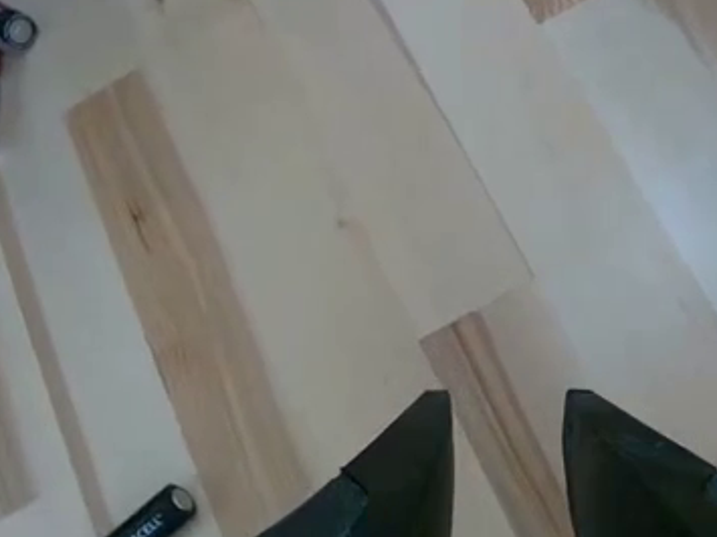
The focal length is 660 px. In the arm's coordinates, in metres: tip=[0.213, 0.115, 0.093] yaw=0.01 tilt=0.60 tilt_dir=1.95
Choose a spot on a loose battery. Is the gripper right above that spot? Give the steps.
Loose battery: at (146, 523)
Where the gripper would land: (551, 432)
Offset right in the image ≈ -0.129 m
Offset up in the image ≈ -0.030 m
Image right, in the arm's axes = (cos(yaw), sin(yaw)) = (cos(0.01), sin(0.01)) = (1.000, 0.010)
Image up, in the arm's axes = (-sin(yaw), cos(yaw)) = (-0.010, 1.000)
Move = offset right * image right + offset up * image up = -0.129 * (1.000, 0.010) + (-0.030) * (-0.010, 1.000) = (-0.129, -0.031) m
Goal = tip + move = (0.213, 0.115) + (-0.129, -0.031) = (0.084, 0.084) m
Length of the move = sqrt((-0.129)^2 + (-0.031)^2) = 0.133 m
Lined up (within 0.02 m)? 0.133 >= 0.02, so no
